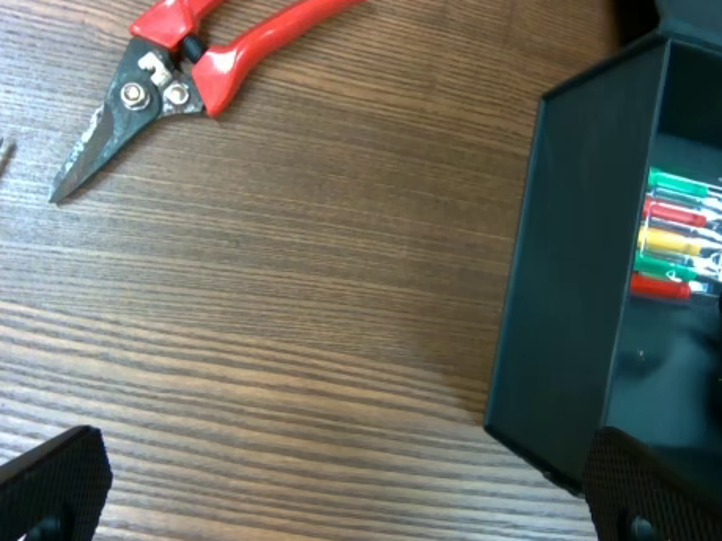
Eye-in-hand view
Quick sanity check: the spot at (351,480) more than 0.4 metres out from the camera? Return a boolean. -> false
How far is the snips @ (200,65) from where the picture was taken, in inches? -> Estimated at 8.7 inches.
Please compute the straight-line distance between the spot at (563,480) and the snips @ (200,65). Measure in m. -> Somewhere around 0.229 metres.
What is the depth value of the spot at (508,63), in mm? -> About 267 millimetres.
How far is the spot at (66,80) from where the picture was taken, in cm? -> Maybe 22.2 centimetres.
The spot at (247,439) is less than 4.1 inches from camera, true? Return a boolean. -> false
